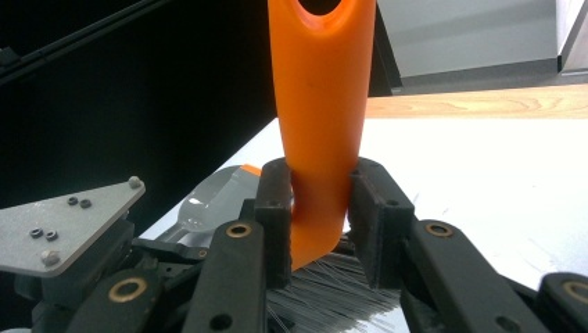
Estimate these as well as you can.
The camera depth at the spot at (218, 38) is 91.7 cm.
The spot at (402, 45) appears at a camera distance of 170.2 cm.
Looking at the spot at (258, 107) and the spot at (146, 75), the camera sits closer to the spot at (146, 75).
Relative to the camera, the spot at (157, 118) sits at a depth of 84.5 cm.
Measured point to point, the spot at (402, 45) and the spot at (157, 118) are 143.0 cm apart.
